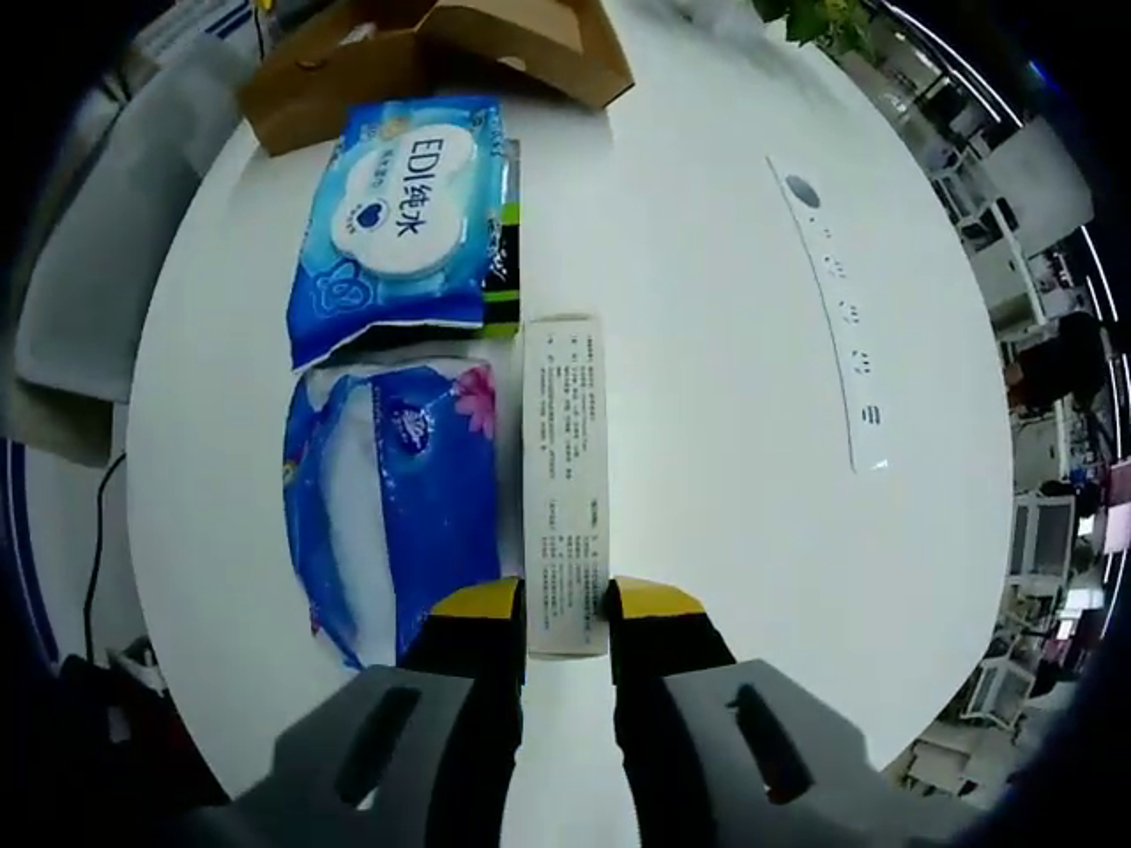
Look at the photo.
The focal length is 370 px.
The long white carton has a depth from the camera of 12 centimetres.
